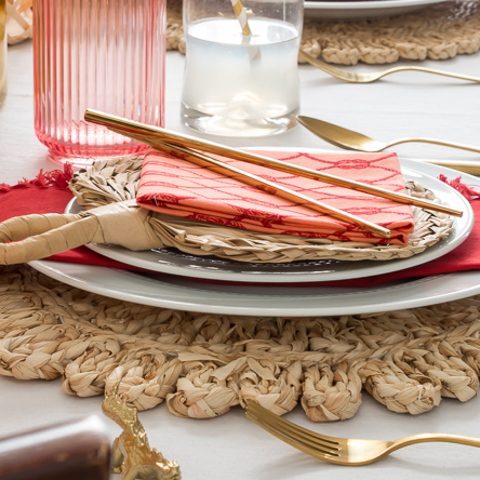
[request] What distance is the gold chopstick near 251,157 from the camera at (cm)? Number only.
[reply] 95.9
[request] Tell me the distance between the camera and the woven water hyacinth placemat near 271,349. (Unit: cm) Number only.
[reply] 85.8
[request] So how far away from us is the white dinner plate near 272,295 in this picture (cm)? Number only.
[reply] 88.2
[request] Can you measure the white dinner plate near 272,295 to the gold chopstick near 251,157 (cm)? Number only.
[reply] 10.5
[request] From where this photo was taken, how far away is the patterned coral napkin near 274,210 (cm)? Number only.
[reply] 91.1
